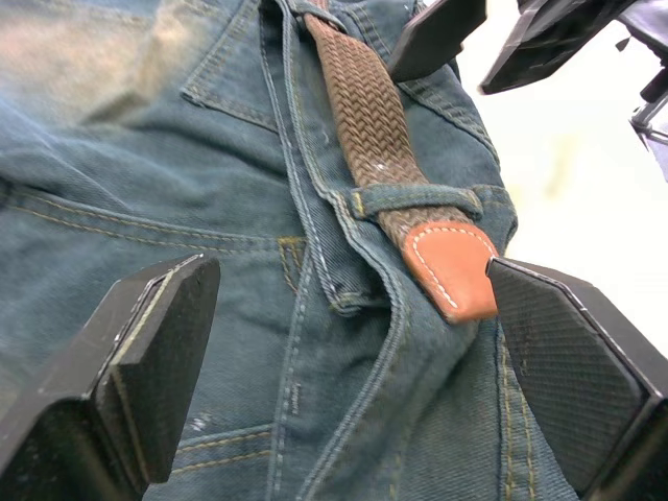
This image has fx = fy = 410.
Input: Is the camera closer to point (269, 259) than to point (187, 400)? Write 1 for yes and 0 for no.
Output: 0
Input: I want the one farther from the camera, point (311, 466) or point (31, 129).
Output: point (31, 129)
Input: So how much further back is point (306, 456) than point (562, 410), then (centimetres)? Just the number.
Output: 4.6
Input: What depth does the camera see point (466, 451) at (centimetres)? Just the number.
Output: 12.1
